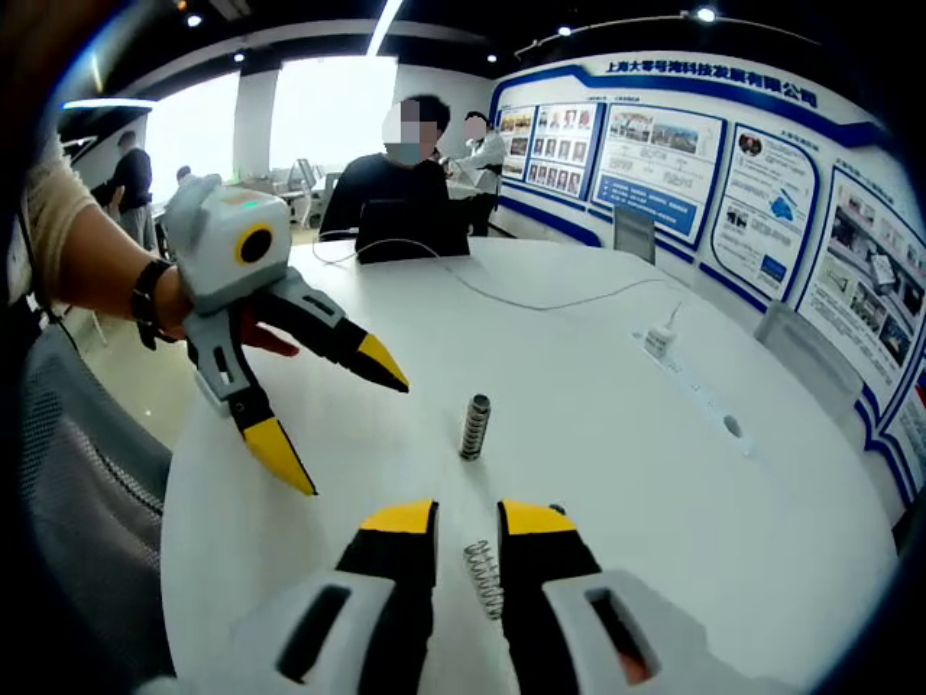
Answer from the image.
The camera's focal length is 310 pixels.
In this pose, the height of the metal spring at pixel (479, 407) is 58 millimeters.
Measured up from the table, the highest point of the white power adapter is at 42 millimeters.
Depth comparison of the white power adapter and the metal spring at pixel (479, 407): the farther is the white power adapter.
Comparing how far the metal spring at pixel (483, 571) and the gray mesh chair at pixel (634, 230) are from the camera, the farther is the gray mesh chair.
